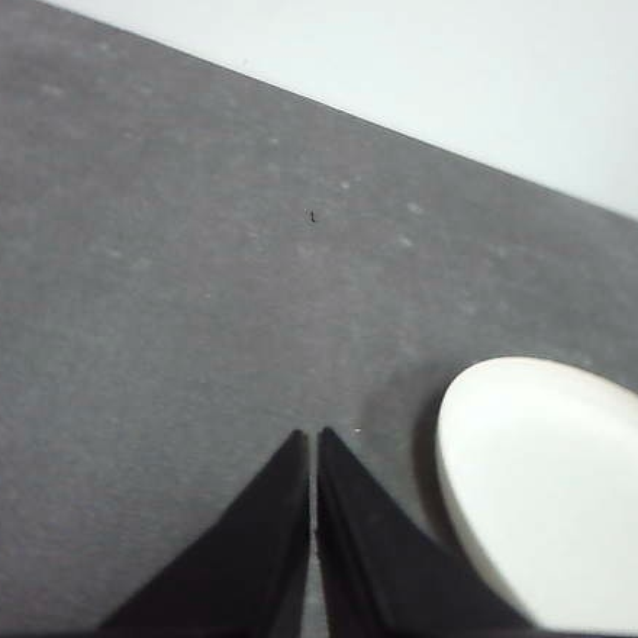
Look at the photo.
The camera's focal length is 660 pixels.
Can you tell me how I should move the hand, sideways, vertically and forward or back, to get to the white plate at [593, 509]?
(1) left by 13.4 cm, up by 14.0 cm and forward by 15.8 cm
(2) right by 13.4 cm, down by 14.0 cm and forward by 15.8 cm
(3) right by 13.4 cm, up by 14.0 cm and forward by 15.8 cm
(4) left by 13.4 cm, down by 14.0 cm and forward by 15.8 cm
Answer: (2) right by 13.4 cm, down by 14.0 cm and forward by 15.8 cm
